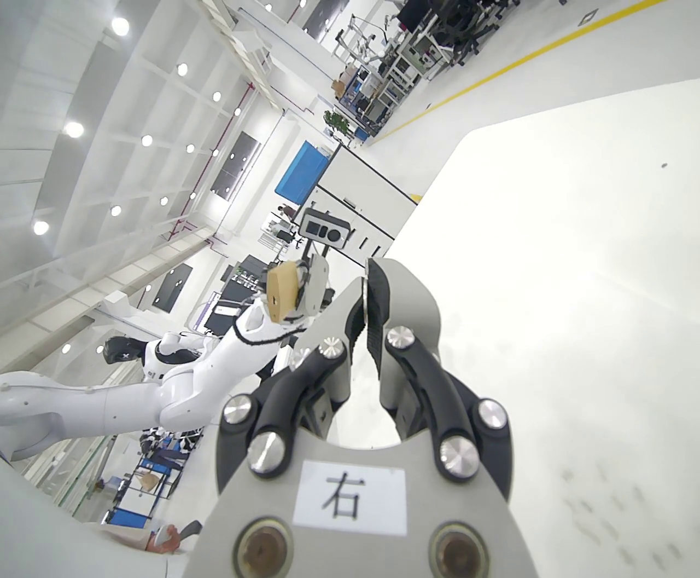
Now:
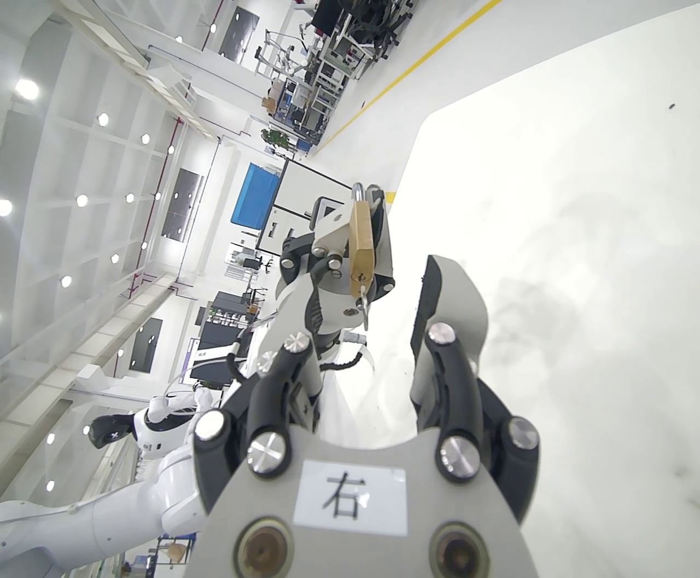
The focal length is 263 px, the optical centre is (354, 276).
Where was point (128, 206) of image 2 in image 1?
[187, 155]
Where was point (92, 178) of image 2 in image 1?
[160, 122]
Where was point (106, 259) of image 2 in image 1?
[156, 200]
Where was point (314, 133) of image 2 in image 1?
[374, 125]
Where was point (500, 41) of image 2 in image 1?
[579, 72]
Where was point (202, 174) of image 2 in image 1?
[260, 141]
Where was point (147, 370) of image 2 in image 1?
[168, 310]
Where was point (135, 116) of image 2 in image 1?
[212, 73]
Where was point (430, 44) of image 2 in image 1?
[510, 59]
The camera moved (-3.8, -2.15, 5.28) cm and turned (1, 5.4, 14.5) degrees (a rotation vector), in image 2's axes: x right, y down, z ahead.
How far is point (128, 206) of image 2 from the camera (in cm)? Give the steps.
Match in image 1: (187, 155)
Lens distortion: too large to triangulate
Estimated depth: about 473.1 cm
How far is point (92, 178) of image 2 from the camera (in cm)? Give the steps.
Match in image 1: (160, 122)
Lens distortion: too large to triangulate
Estimated depth: about 370.0 cm
